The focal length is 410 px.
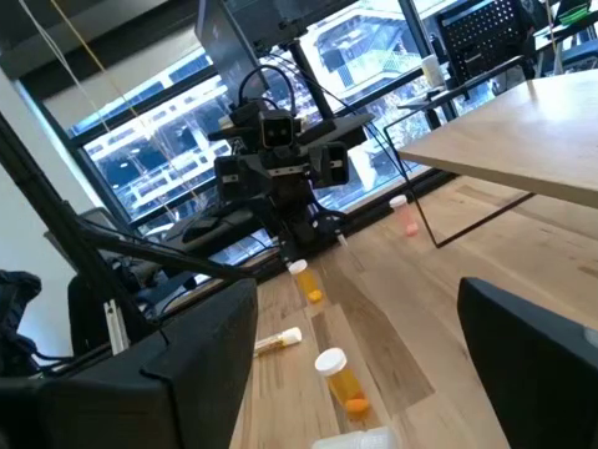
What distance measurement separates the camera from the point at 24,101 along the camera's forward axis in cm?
280.3

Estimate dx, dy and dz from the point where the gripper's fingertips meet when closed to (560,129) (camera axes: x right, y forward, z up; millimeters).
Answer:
(181, 184, 91)

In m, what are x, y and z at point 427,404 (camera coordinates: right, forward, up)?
(0.106, 0.323, -0.148)

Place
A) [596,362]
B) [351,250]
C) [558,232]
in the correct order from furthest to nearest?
[351,250]
[558,232]
[596,362]

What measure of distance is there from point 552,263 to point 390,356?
19.4 centimetres

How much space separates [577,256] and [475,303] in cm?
38.5

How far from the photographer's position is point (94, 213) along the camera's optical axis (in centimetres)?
280.6

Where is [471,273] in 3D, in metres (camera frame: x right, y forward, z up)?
(0.200, 0.455, -0.057)

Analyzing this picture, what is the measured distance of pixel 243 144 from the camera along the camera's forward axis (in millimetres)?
591

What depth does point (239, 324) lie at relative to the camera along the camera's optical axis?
3.53 inches

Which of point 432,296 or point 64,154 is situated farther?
point 64,154

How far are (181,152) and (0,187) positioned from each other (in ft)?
3.64

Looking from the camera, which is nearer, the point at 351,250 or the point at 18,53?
the point at 351,250

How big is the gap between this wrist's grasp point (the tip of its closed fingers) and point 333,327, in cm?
40.2

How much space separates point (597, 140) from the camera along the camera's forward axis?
242 millimetres

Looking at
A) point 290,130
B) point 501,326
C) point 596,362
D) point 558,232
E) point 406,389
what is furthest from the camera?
point 290,130

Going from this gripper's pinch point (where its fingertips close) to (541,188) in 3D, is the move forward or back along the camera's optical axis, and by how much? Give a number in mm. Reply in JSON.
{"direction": "forward", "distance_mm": 128}

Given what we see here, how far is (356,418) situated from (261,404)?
0.13 m

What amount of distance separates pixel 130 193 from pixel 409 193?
2794mm

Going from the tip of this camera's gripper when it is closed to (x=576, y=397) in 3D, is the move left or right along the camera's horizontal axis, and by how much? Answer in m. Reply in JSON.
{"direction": "right", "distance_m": 0.026}

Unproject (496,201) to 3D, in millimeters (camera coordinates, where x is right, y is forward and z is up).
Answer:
(294, 579, 34)

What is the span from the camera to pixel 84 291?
2.18m

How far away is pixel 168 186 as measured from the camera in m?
3.13

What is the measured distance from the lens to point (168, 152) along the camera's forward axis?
305.7cm

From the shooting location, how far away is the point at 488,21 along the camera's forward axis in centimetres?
210.0

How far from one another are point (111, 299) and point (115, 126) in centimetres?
258.5

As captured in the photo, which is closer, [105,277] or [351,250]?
[351,250]
